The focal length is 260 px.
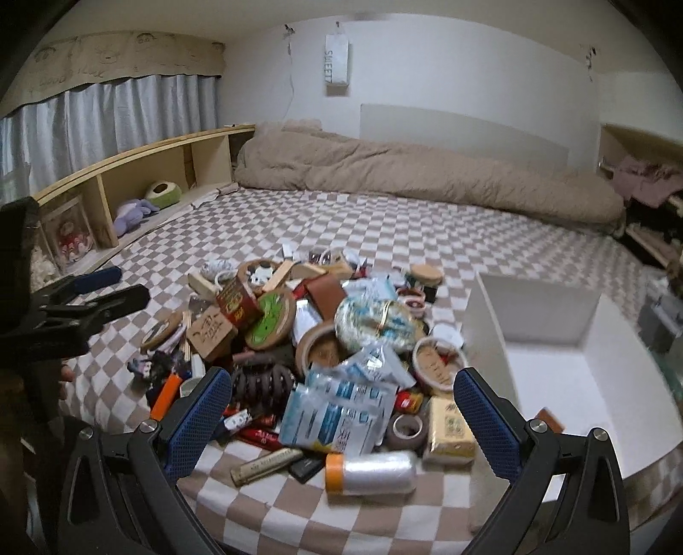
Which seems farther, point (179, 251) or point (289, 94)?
point (289, 94)

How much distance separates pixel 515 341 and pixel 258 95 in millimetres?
1482

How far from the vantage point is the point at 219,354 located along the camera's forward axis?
293 mm

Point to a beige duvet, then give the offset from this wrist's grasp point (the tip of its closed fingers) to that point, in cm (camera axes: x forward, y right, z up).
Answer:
(406, 175), offset (81.5, 24.4, 49.2)

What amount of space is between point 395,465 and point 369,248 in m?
0.479

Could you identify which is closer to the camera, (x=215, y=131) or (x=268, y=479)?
(x=268, y=479)

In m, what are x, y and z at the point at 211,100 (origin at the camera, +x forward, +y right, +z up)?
(1.019, -0.722, 1.041)

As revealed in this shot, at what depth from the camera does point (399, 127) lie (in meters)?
1.041

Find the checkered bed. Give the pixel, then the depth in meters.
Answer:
[384, 229], 0.683 meters

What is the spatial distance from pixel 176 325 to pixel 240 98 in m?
1.361

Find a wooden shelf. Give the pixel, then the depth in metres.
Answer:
(141, 170), 0.737 metres

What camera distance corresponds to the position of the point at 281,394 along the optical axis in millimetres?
246

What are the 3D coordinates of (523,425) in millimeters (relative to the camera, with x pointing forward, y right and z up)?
(61, 57, -43)

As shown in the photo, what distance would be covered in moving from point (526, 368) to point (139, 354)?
1.860ft

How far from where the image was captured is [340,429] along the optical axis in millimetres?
216

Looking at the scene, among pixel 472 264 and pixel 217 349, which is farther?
pixel 472 264

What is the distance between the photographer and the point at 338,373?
25.0 centimetres

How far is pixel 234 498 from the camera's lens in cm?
17.4

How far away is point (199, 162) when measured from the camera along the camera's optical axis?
3.289 feet

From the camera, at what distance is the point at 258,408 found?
0.812 ft
